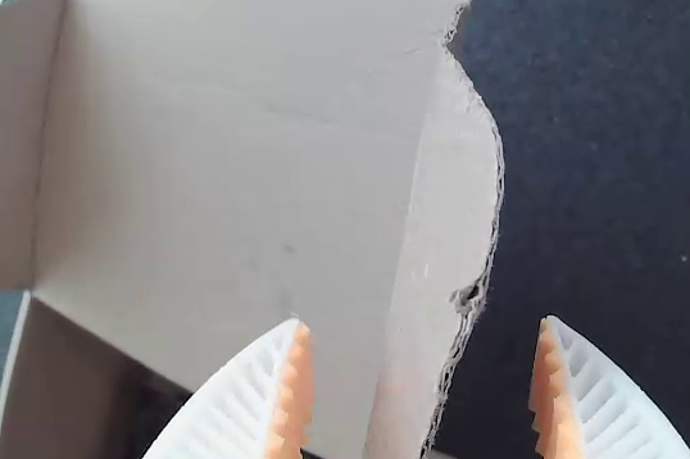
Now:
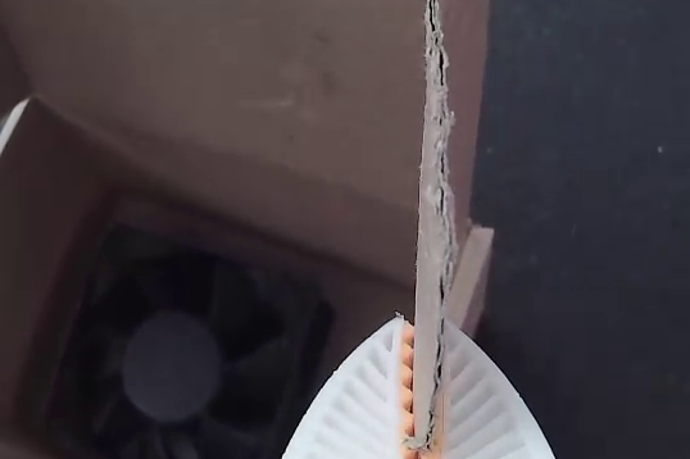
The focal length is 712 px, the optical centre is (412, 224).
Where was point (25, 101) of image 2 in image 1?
[28, 295]
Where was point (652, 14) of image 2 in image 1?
[681, 75]
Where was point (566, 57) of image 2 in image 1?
[579, 149]
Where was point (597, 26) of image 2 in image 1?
[615, 102]
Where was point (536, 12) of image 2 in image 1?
[546, 93]
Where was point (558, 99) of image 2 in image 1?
[569, 206]
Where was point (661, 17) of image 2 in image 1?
out of view
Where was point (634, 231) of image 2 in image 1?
[647, 361]
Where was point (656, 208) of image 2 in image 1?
[674, 331]
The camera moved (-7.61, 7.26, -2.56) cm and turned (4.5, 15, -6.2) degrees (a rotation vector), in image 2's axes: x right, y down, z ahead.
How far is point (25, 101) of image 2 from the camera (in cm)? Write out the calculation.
Match in image 1: (28, 295)
Lens distortion: too large to triangulate
Estimated depth ~ 21.9 cm
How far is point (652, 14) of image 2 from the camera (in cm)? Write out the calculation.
Match in image 1: (681, 75)
Lens distortion: too large to triangulate
Estimated depth ~ 31.8 cm
